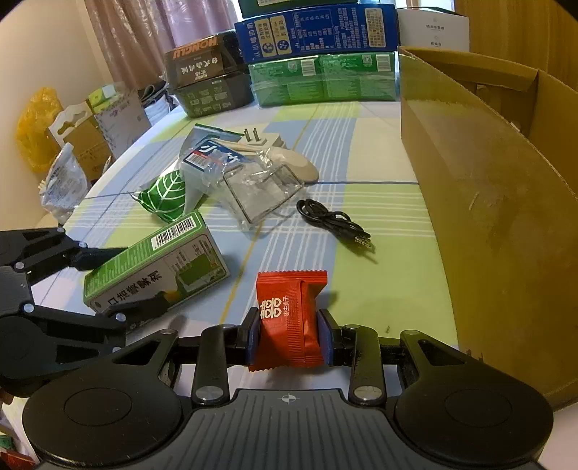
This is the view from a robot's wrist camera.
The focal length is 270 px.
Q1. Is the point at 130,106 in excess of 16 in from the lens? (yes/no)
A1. yes

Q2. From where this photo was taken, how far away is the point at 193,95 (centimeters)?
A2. 47.2 cm

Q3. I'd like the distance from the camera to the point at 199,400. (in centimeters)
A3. 5.4 cm

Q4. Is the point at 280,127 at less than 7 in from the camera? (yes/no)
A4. no

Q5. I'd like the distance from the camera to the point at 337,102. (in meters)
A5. 0.431 m

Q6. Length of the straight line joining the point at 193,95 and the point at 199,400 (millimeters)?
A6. 577 mm

